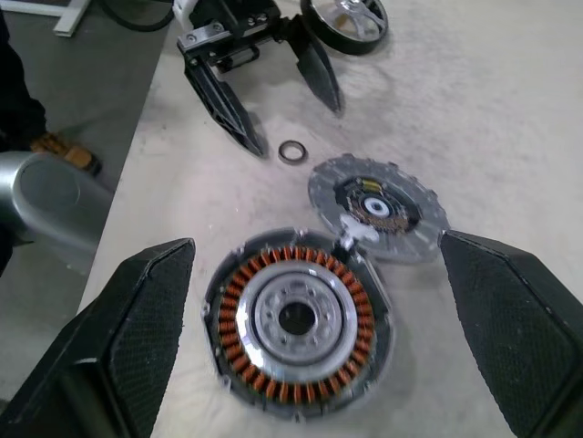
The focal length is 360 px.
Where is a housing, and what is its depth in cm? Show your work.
Pixel: (296, 318)
Endpoints: (272, 232), (325, 413)
Span in the image = sqrt((325 - 272)**2 + (413 - 232)**2) = 189 px
Physical span ~ 9.1 cm
Distance = focal length * physical span / span in the image = 360 * 9.1 / 189 = 17.3 cm
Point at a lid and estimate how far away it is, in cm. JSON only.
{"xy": [378, 208], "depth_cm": 23.0}
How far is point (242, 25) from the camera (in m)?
0.225
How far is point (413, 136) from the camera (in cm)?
28.8
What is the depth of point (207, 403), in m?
0.180
